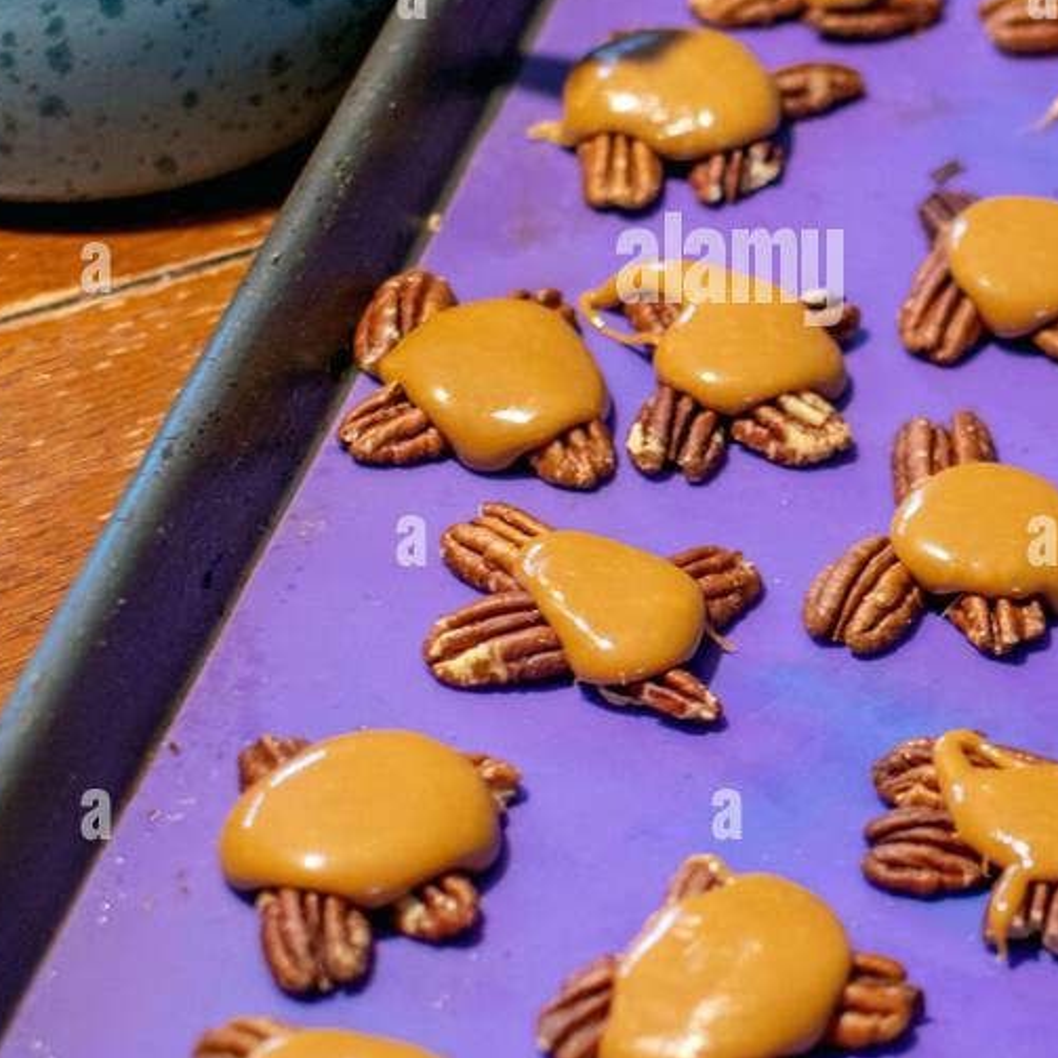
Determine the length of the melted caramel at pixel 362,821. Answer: I'd put the melted caramel at pixel 362,821 at 3.9 cm.
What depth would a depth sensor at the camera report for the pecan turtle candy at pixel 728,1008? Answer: Approximately 59.5 cm.
